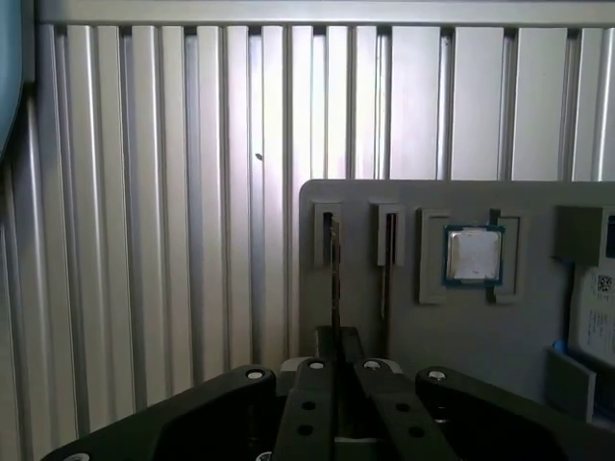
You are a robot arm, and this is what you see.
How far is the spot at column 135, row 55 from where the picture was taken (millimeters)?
230

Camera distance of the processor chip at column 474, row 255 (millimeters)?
224

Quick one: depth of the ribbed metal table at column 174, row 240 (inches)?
9.5

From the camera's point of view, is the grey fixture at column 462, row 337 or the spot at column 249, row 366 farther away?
grey fixture at column 462, row 337

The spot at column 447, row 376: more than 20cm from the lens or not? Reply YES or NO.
NO.

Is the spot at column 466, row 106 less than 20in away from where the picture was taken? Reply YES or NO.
YES.

